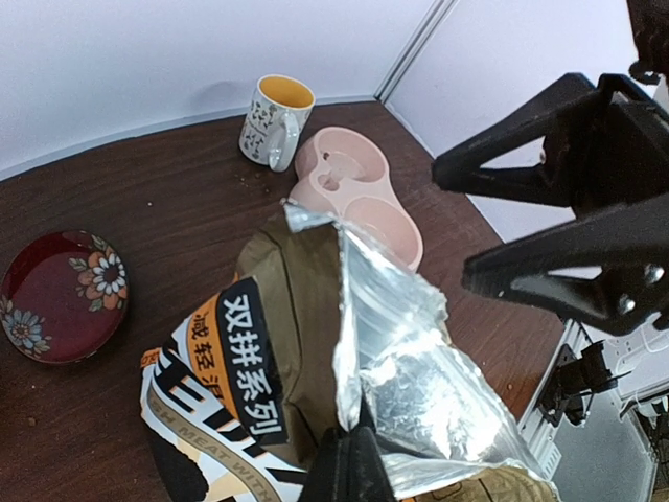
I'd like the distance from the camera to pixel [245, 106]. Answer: Pixel [245, 106] has a depth from the camera of 60.3 centimetres.
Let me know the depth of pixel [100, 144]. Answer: From the lens, pixel [100, 144] is about 42.0 centimetres away.
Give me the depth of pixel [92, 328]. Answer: Pixel [92, 328] appears at a camera distance of 29.8 centimetres.
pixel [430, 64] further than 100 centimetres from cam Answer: no
